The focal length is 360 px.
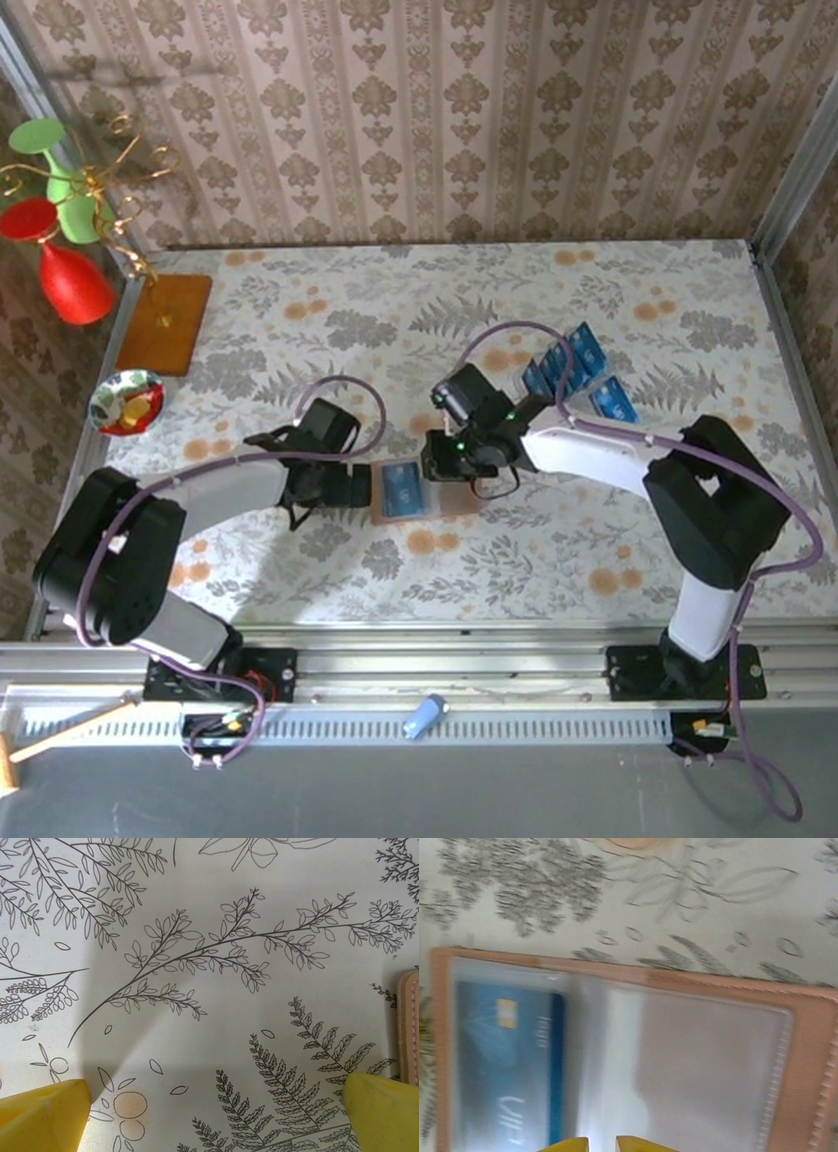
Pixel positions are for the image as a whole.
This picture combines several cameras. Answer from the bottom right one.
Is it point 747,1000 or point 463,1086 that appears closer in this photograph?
point 747,1000

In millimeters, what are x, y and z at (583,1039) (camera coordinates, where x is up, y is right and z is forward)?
(-17, -17, 136)

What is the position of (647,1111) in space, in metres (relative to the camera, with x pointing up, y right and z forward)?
(-0.042, 0.007, 0.129)

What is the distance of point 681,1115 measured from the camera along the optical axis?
124 mm

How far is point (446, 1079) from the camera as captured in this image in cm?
16.6

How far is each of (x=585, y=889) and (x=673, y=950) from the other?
3.9cm

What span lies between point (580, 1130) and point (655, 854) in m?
0.105

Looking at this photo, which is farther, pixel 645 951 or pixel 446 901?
pixel 446 901

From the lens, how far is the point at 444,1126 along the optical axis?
17.0 cm

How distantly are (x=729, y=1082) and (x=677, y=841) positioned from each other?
7.8 centimetres

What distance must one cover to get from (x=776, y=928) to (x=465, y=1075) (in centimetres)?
13.4

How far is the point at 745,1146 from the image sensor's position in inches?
4.61

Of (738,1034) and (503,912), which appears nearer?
(738,1034)

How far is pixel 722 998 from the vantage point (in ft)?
0.380

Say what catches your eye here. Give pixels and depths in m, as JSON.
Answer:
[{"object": "small pinkish-brown leather-like card holder", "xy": [706, 1072], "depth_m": 0.120}]

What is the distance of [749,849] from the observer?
0.359 ft

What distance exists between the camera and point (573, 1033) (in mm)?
137

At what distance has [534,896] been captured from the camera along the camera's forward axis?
0.138 metres
